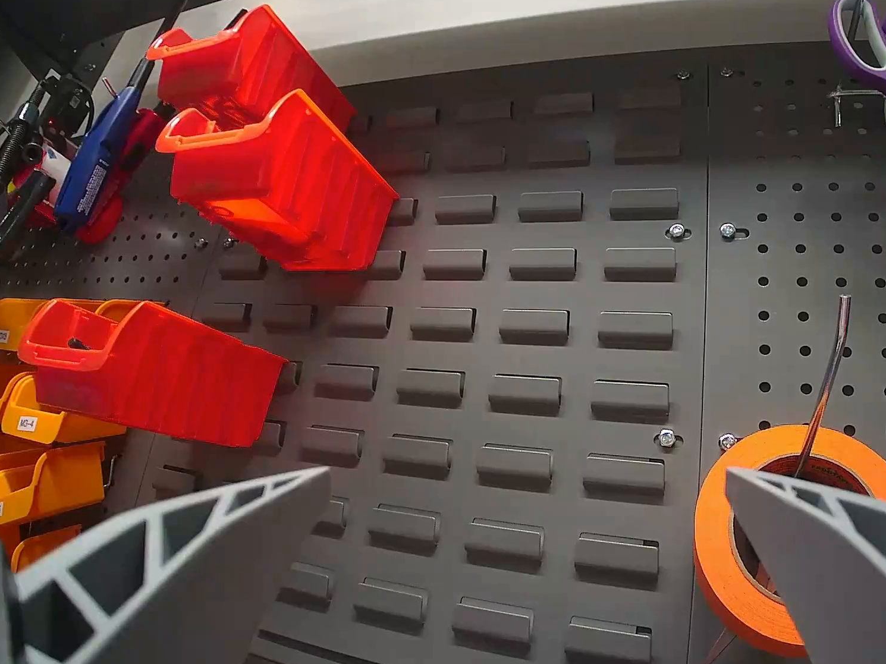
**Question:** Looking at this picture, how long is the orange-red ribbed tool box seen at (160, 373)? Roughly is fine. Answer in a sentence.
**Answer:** The longest side of the orange-red ribbed tool box seen at (160, 373) is approximately 0.18 meters.

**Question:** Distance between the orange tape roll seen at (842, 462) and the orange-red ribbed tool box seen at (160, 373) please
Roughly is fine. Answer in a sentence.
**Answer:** Going straight from the orange tape roll seen at (842, 462) to the orange-red ribbed tool box seen at (160, 373) covers 0.41 meters.

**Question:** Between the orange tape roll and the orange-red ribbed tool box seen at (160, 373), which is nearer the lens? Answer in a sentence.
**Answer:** Looking at the orange-red ribbed tool box seen at (160, 373) and the orange tape roll, the camera sits closer to the orange tape roll.

